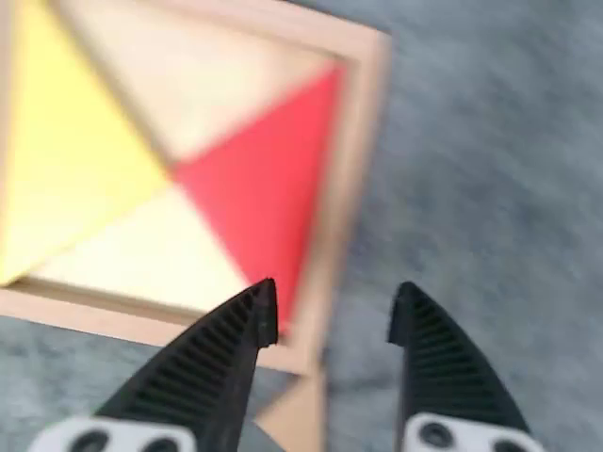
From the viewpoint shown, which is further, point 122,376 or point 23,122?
point 122,376

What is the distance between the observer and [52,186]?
0.143 metres

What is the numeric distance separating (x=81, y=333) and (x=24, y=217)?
0.046 m

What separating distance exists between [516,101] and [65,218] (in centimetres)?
16.4

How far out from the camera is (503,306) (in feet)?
0.550

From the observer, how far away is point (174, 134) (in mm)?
146

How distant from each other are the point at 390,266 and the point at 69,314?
0.116m

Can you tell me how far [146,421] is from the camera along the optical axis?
76mm

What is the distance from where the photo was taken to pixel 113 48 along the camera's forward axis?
139mm

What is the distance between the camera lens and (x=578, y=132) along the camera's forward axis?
15.7 cm

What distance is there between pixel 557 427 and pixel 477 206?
105 millimetres

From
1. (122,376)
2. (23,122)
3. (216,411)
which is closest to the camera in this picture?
(216,411)

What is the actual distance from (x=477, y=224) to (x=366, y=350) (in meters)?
0.065

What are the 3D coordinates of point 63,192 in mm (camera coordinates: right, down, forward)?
(-83, -11, 144)

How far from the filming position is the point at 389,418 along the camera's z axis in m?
0.172

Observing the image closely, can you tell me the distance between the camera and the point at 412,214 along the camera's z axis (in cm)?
15.8

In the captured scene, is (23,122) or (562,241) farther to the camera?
(562,241)

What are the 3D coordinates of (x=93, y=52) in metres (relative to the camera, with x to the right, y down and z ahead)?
(-0.071, -0.057, 0.138)

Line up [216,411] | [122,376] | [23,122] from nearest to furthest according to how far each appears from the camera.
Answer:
1. [216,411]
2. [23,122]
3. [122,376]

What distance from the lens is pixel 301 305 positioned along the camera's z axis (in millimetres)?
158

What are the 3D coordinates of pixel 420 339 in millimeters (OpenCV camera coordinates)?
(26, 27, 100)

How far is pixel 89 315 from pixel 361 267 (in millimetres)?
99
